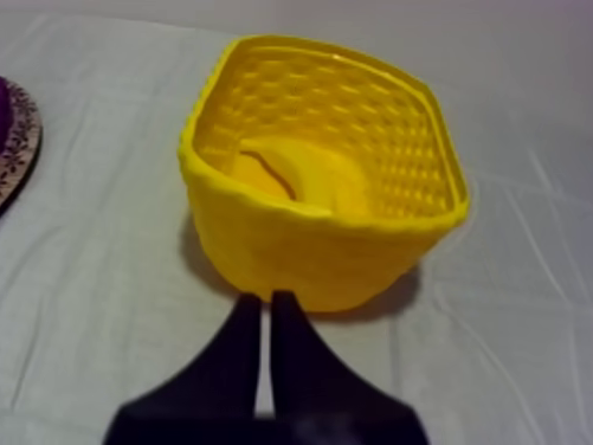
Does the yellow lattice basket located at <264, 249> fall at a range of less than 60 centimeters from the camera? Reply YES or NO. YES
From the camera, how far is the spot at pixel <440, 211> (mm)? 299 millimeters
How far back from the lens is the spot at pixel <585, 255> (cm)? 43.8 centimeters
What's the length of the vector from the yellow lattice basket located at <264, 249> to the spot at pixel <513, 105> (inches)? 22.1 inches
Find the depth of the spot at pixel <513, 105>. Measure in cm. 64.6 centimeters
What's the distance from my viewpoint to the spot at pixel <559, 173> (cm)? 54.1 centimeters
